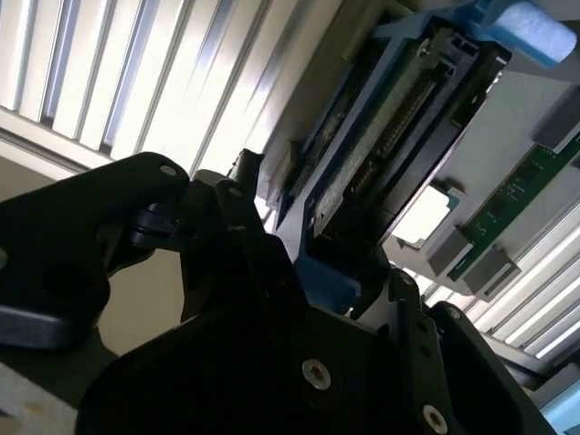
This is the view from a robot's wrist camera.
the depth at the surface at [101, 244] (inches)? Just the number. 3.1
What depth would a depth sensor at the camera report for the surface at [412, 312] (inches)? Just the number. 3.9
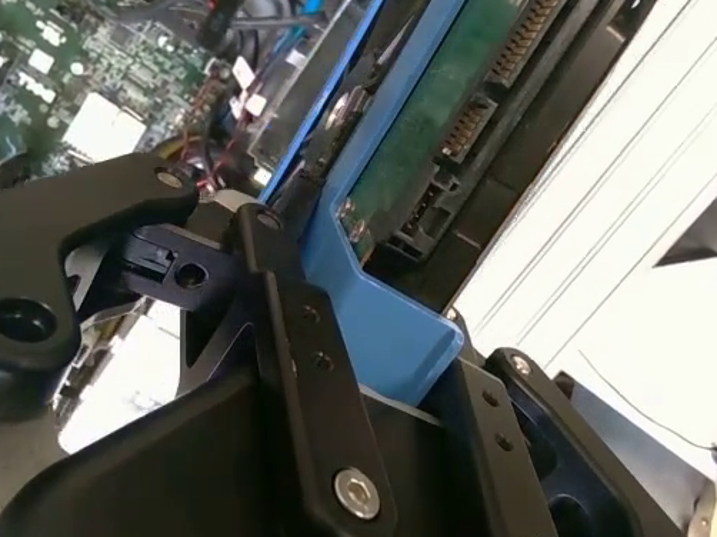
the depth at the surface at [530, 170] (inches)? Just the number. 4.5
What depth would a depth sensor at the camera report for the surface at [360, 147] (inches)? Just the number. 5.2
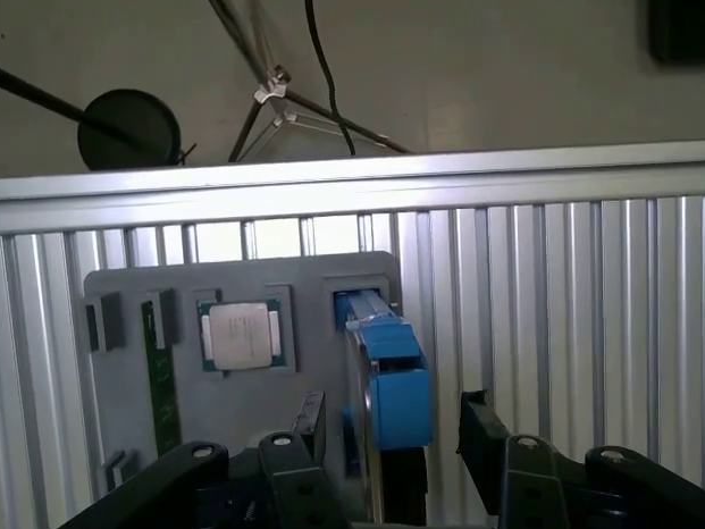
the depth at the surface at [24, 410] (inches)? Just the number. 11.7
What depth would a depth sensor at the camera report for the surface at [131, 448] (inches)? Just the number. 11.7
